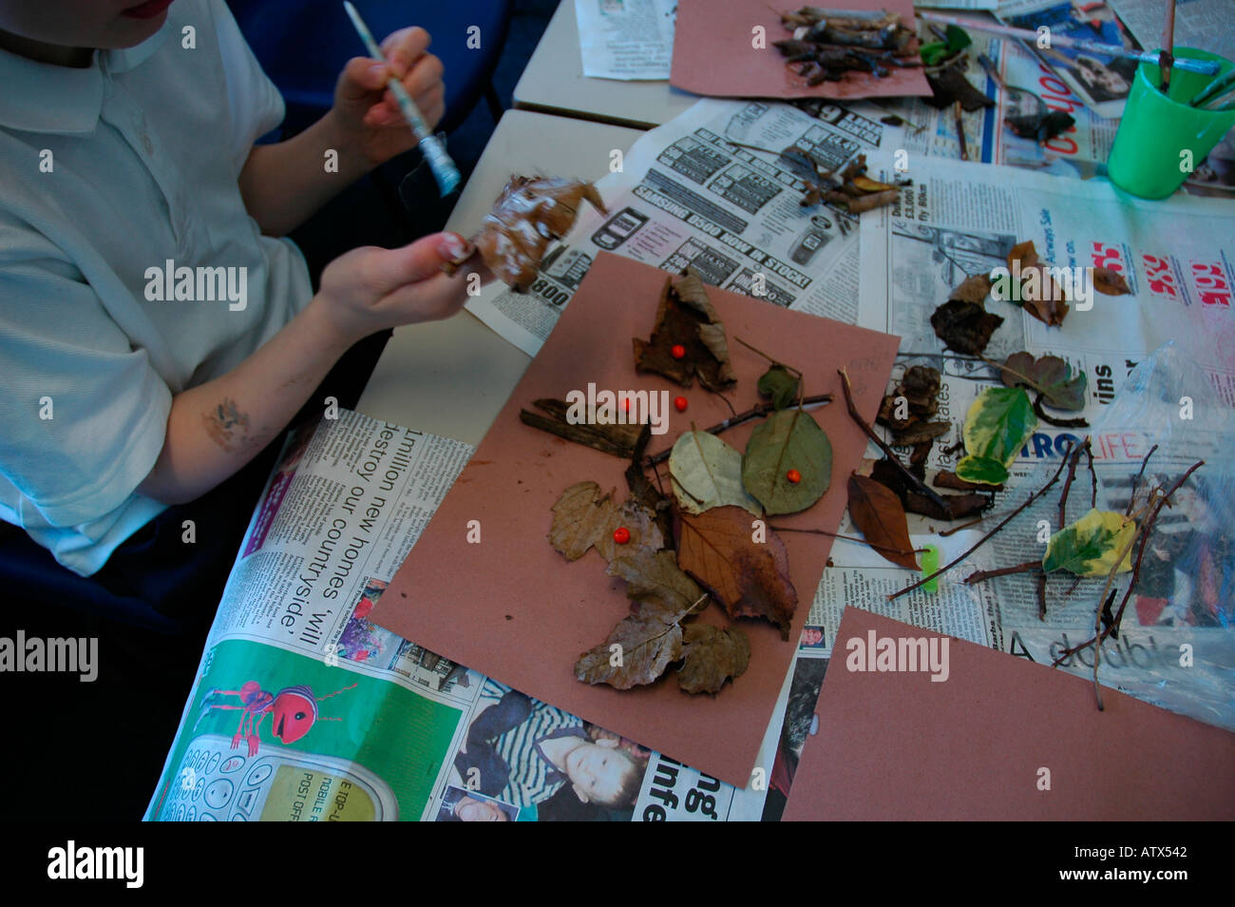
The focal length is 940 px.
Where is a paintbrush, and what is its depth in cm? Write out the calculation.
Position in the image: (1067, 42)
Opposite edges: (914, 12), (1215, 69)
Size in the image = sqrt((1215 - 914)^2 + (69 - 12)^2) = 306 px
Actual size: about 26.0 cm
Depth = focal length * actual size / size in the image = 940 * 26.0 / 306 = 79.9 cm
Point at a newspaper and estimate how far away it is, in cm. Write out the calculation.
Position in the image: (378, 687)
Opposite edges: (230, 588), (758, 816)
Size in the image = sqrt((758 - 230)^2 + (816 - 588)^2) = 575 px
Actual size: about 37.2 cm
Depth = focal length * actual size / size in the image = 940 * 37.2 / 575 = 60.8 cm
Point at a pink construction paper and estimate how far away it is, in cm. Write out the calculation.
Position in the image: (577, 601)
Opposite edges: (503, 683), (777, 308)
Size in the image = sqrt((777 - 503)^2 + (683 - 308)^2) = 464 px
Actual size: about 31.9 cm
Depth = focal length * actual size / size in the image = 940 * 31.9 / 464 = 64.6 cm
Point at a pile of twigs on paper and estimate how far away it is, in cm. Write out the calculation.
Position in the image: (846, 44)
Opposite edges: (774, 41), (917, 45)
Size in the image = sqrt((917 - 774)^2 + (45 - 41)^2) = 143 px
Actual size: about 13.4 cm
Depth = focal length * actual size / size in the image = 940 * 13.4 / 143 = 88.1 cm
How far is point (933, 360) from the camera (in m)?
0.743
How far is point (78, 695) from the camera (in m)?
1.095
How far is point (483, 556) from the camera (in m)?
0.649
